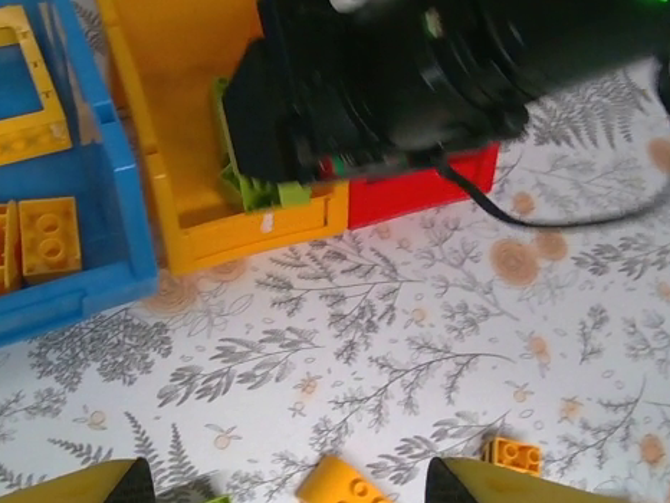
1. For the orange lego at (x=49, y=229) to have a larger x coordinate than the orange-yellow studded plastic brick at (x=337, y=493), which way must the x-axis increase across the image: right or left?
left
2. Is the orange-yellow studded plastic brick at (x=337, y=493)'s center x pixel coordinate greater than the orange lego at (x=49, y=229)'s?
yes
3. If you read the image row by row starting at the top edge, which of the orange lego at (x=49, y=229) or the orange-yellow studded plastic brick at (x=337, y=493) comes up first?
the orange lego
